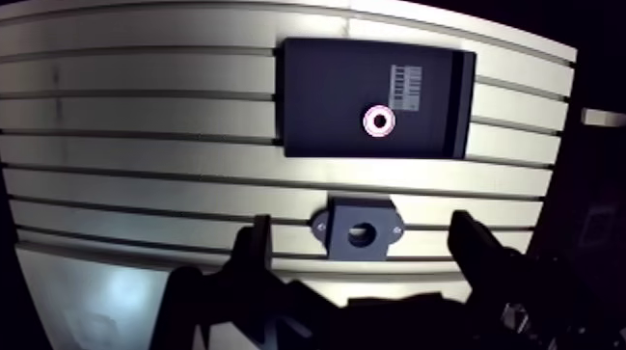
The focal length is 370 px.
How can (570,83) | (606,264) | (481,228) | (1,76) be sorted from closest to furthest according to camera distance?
1. (481,228)
2. (1,76)
3. (570,83)
4. (606,264)

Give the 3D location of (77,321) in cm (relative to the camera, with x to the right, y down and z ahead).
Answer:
(-38.1, 23.9, 47.9)

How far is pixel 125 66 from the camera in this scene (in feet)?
1.204

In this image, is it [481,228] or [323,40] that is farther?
[323,40]

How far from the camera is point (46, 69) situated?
35.5 centimetres

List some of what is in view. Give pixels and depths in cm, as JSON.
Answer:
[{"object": "shallow dark tray", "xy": [324, 99], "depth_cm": 39.6}, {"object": "bearing", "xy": [379, 121], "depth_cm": 40.6}, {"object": "housing", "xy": [360, 230], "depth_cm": 46.4}, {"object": "pale barcode label", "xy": [406, 89], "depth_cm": 39.7}]

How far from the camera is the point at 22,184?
404mm

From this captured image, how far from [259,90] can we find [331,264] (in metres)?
0.243

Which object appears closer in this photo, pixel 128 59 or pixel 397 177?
pixel 128 59

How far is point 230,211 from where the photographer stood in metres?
0.441

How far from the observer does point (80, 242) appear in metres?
0.443

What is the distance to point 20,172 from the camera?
1.303 ft

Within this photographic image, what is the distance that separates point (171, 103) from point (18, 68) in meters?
0.227

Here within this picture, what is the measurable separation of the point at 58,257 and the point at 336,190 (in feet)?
1.337

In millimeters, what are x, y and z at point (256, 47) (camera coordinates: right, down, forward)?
(-60, -136, 377)

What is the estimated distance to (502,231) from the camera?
0.486m

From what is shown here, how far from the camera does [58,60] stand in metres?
0.353

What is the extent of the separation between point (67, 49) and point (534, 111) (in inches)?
23.43
